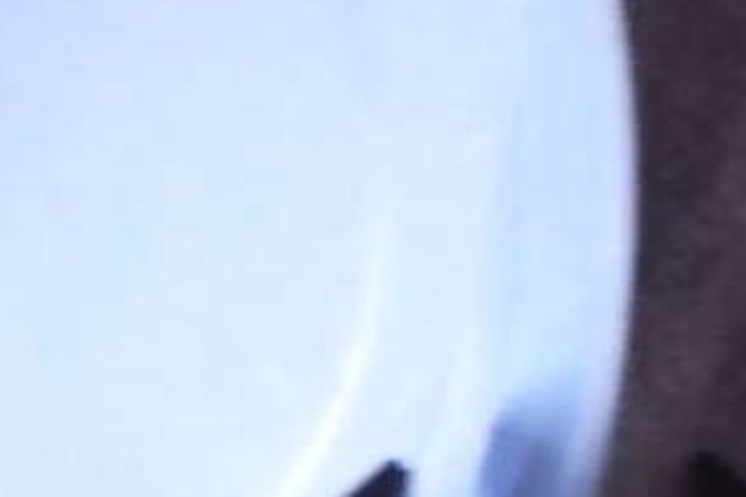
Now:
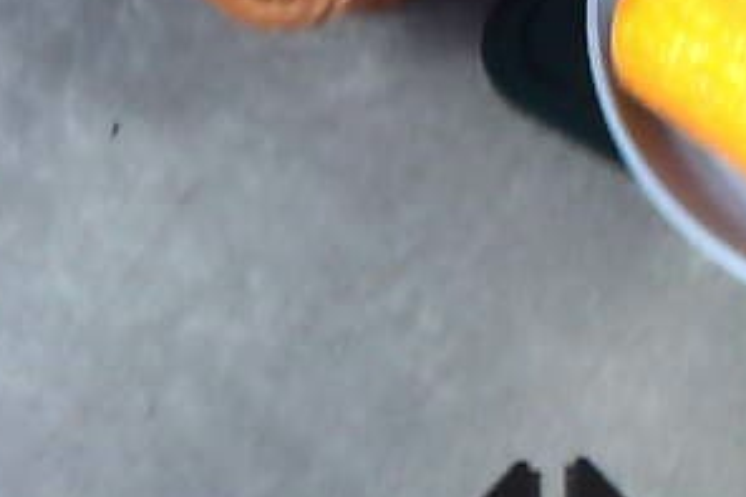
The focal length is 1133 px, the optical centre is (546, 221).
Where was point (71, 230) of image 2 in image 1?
out of view
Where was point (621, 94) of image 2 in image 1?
out of view
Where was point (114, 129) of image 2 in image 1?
out of view
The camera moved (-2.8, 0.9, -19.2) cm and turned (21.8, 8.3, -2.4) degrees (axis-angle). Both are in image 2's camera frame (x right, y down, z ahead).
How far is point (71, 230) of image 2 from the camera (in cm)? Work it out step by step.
Match in image 1: out of view, so can't triangulate
Estimated depth ≈ 38.3 cm
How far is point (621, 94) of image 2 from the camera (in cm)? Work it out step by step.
Match in image 1: out of view, so can't triangulate
Estimated depth ≈ 30.0 cm
